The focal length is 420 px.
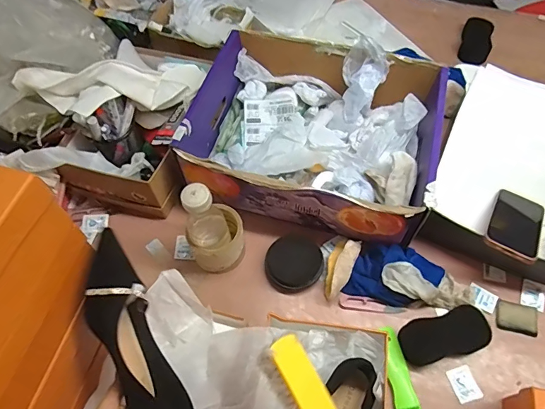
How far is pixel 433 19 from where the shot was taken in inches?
40.95

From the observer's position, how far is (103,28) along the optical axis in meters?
0.85

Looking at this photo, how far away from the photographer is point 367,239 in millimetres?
696

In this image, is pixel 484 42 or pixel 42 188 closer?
pixel 42 188

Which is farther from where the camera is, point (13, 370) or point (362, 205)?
point (362, 205)

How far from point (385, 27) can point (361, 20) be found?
0.205 ft

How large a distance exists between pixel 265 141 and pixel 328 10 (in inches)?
17.60

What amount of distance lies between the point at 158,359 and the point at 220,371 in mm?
86

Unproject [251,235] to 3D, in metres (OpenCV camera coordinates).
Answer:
(-0.037, 0.055, 0.737)

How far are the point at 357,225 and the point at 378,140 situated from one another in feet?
0.51

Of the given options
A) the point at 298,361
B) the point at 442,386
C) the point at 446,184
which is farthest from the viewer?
the point at 446,184

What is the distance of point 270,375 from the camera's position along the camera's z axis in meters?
0.42

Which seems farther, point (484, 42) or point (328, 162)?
point (484, 42)

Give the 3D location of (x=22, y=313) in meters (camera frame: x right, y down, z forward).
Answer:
(-0.235, 0.103, 0.396)

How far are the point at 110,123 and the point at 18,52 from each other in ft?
0.58

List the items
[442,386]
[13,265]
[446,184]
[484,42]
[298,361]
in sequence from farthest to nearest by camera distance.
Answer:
[484,42] > [446,184] > [442,386] > [298,361] > [13,265]

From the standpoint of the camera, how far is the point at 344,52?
768 mm

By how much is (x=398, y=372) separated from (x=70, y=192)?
639 millimetres

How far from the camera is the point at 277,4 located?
3.340ft

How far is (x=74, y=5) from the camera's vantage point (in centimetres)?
80.9

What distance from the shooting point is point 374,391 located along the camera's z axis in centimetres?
52.1

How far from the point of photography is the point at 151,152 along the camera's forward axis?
0.77 m

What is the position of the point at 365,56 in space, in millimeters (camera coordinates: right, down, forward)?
(171, -272, 764)
